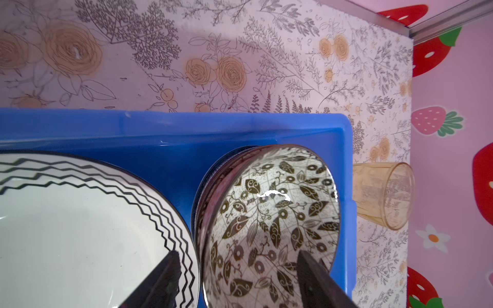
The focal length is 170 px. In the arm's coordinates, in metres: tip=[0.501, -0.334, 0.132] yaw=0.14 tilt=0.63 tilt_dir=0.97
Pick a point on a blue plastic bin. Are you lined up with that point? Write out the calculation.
Blue plastic bin: at (171, 133)
Going straight down, the gripper lands at: (214, 232)
Error right in the picture ≈ -0.031 m
Error up in the picture ≈ 0.065 m
Picture right, in the arm's axes = (cos(yaw), sin(yaw)) = (cos(0.14), sin(0.14)) = (0.990, 0.140)
Picture up, in the arm's axes = (-sin(yaw), cos(yaw)) = (-0.140, 0.990)
Move = error right * picture right + error up * picture up = -0.031 * (0.990, 0.140) + 0.065 * (-0.140, 0.990) = (-0.040, 0.060) m
Target = tip + move = (0.501, -0.334) + (-0.040, 0.060) = (0.461, -0.274) m
Length of the move = sqrt((-0.040)^2 + 0.060^2) = 0.072 m
Lined up (within 0.02 m)? 0.072 >= 0.02, so no
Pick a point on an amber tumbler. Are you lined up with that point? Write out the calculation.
Amber tumbler: at (384, 194)
Going straight down, the gripper lands at: (214, 232)
Error right in the picture ≈ 0.206 m
Error up in the picture ≈ 0.011 m
Picture right, in the arm's axes = (cos(yaw), sin(yaw)) = (cos(0.14), sin(0.14)) = (0.990, 0.140)
Picture up, in the arm's axes = (-sin(yaw), cos(yaw)) = (-0.140, 0.990)
Move = error right * picture right + error up * picture up = 0.206 * (0.990, 0.140) + 0.011 * (-0.140, 0.990) = (0.202, 0.040) m
Target = tip + move = (0.501, -0.334) + (0.202, 0.040) = (0.703, -0.294) m
Length of the move = sqrt(0.202^2 + 0.040^2) = 0.206 m
Lined up (within 0.02 m)? 0.206 >= 0.02, so no
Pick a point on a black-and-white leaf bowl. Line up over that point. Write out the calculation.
Black-and-white leaf bowl: at (272, 213)
Going straight down, the gripper lands at: (214, 232)
Error right in the picture ≈ 0.060 m
Error up in the picture ≈ 0.004 m
Picture right, in the arm's axes = (cos(yaw), sin(yaw)) = (cos(0.14), sin(0.14)) = (0.990, 0.140)
Picture up, in the arm's axes = (-sin(yaw), cos(yaw)) = (-0.140, 0.990)
Move = error right * picture right + error up * picture up = 0.060 * (0.990, 0.140) + 0.004 * (-0.140, 0.990) = (0.059, 0.012) m
Target = tip + move = (0.501, -0.334) + (0.059, 0.012) = (0.560, -0.322) m
Length of the move = sqrt(0.059^2 + 0.012^2) = 0.060 m
Lined up before the move (within 0.02 m)? 0.060 >= 0.02, so no
